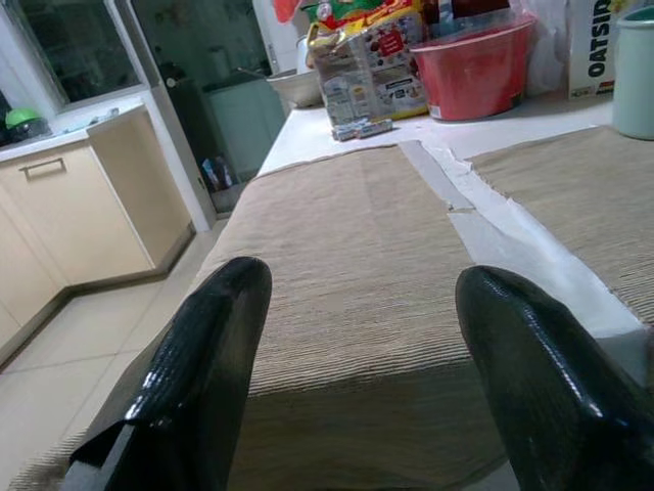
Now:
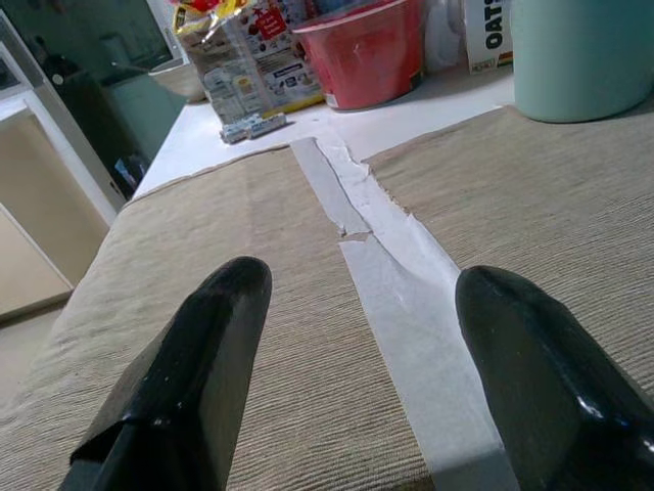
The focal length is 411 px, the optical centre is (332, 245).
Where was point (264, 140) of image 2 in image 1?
[372, 140]
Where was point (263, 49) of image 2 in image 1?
[380, 64]
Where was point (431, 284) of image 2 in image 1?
[527, 243]
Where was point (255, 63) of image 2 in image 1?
[371, 75]
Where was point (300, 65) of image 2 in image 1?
[411, 80]
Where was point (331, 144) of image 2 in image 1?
[435, 146]
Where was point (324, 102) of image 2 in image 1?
[427, 114]
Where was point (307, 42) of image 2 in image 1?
[421, 60]
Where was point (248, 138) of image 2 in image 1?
[357, 138]
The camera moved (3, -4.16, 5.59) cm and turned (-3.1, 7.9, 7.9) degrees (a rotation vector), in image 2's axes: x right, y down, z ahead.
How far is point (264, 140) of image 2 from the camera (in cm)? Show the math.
Match in image 1: (372, 140)
Lens distortion: small
With the camera's turn undone = (372, 140) rotated by (3.1, -7.9, -7.9) degrees = (299, 116)
Disparity in x = 299 - 264 = 35 px
Pixels from centre = 299 - 332 = -33 px
Depth = (focal length · move right - pixels from centre · move ahead) / disparity = (411 · 3 - (-33) · 5.59) / 35 = (1233 - (-184.47)) / 35 = 1417.47 / 35 = 40.5 cm
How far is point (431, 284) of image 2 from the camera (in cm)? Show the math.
Match in image 1: (527, 243)
Lens distortion: small
With the camera's turn undone = (527, 243) rotated by (3.1, -7.9, -7.9) degrees = (459, 200)
Disparity in y = 200 - 284 = -84 px
Pixels from centre = 200 - 245 = -45 px
Depth = (focal length · move down - pixels from centre · move ahead) / disparity = (411 · (-4.16) - (-45) · 5.59) / (-84) = (-1709.76 - (-251.55)) / (-84) = -1458.21 / (-84) = 17.4 cm
